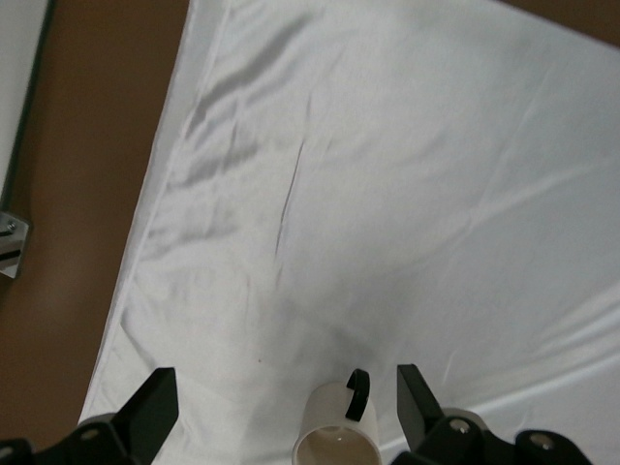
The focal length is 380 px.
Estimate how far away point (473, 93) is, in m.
0.385
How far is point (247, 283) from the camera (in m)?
0.453
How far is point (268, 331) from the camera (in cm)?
46.3
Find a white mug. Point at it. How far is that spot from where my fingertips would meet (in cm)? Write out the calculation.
Where the fingertips would meet: pixel (287, 370), depth ≈ 16.4 cm
White mug: pixel (339, 435), depth ≈ 45.4 cm
Forward = object depth - fingertip depth = 45.4 - 16.4 = 29.0 cm
Right of the fingertips ≈ 4.4 cm
Down from the fingertips ≈ 18.6 cm
Total distance = √(forward² + right² + down²) = √(29.0² + 4.4² + 18.6²) = 34.7 cm
